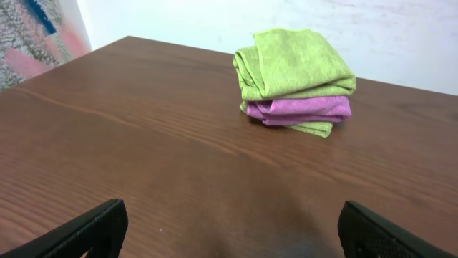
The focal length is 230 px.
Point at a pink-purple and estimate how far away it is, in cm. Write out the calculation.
Location: (304, 108)
Edges: (247, 114), (350, 108)
Size in pixels = √((350 - 247)² + (114 - 108)²) = 103 px
Physical size ≈ 14.7 cm
Depth = focal length × physical size / size in pixels = 230 × 14.7 / 103 = 32.8 cm
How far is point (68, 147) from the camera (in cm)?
32.8
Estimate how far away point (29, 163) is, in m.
0.30
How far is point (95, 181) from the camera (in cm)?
28.5
